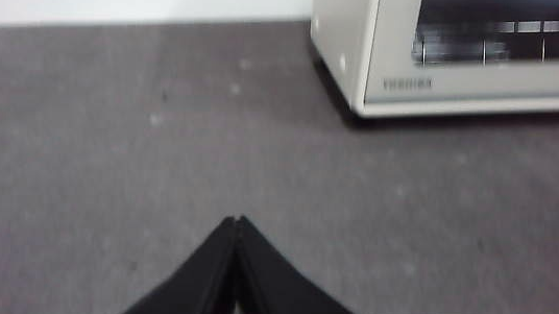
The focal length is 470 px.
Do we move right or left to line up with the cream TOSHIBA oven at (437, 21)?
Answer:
right
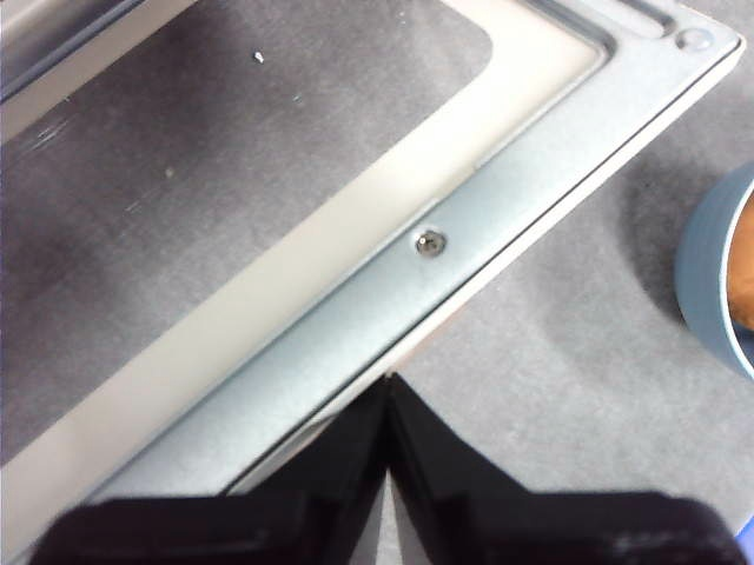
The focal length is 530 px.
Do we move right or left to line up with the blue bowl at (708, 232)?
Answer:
right
